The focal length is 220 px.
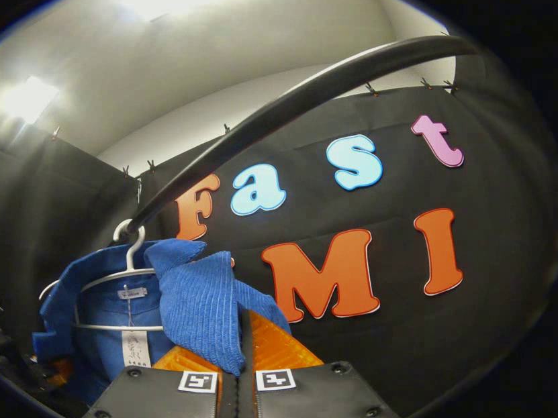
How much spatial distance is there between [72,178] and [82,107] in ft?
5.352

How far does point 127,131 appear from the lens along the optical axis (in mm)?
2045

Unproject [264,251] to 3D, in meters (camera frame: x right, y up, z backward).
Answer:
(-0.053, -0.196, -0.848)

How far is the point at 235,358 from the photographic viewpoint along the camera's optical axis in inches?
2.96

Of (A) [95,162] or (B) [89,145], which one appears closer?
(A) [95,162]

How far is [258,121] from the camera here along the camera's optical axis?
0.137m

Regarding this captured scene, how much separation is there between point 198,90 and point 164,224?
5.876 ft

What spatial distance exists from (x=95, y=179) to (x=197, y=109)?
1396 mm

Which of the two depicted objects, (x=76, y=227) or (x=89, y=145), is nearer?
(x=76, y=227)

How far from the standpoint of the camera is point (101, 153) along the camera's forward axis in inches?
86.96

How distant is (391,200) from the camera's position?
28.91 inches

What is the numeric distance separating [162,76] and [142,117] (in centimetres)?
66.9

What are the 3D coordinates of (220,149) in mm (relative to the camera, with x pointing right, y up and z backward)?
(-43, 52, -155)

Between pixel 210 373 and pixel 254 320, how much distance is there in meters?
0.056

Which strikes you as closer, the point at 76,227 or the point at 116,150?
the point at 76,227

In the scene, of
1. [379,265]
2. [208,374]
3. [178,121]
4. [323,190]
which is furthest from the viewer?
[178,121]

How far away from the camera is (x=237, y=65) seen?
172.4cm

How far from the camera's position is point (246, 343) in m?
0.090

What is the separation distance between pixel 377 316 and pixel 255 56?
8.016 feet

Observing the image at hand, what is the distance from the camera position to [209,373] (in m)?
0.061

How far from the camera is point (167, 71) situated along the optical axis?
1.507 meters

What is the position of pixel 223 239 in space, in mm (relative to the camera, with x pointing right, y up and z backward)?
(-250, -159, -941)

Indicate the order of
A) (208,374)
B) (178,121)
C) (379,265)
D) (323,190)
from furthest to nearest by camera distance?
(178,121) → (323,190) → (379,265) → (208,374)
